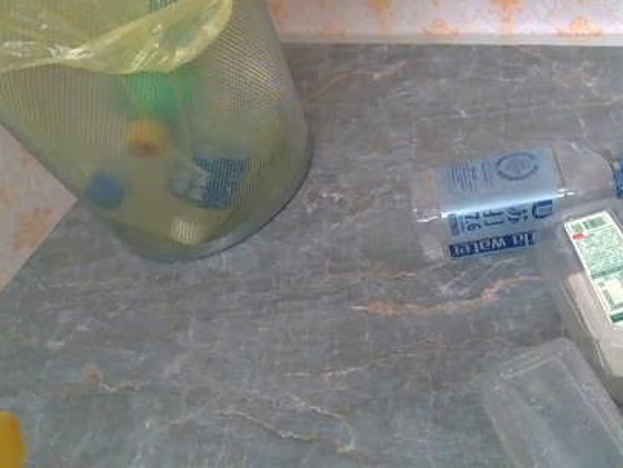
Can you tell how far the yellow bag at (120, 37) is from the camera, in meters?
Measured from the camera, the yellow bag at (120, 37) is 0.346 m away.

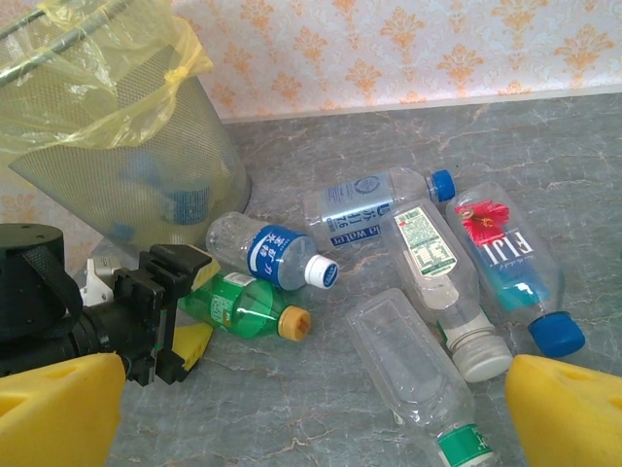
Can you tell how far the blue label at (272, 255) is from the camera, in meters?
Measured from the camera, the blue label at (272, 255) is 0.381 m away.

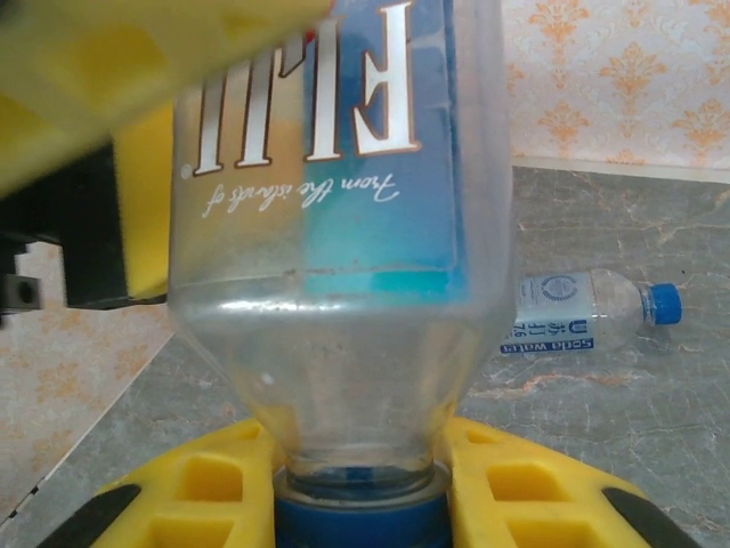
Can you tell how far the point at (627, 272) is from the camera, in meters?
Measured from the camera, the point at (627, 272) is 0.418 m away.

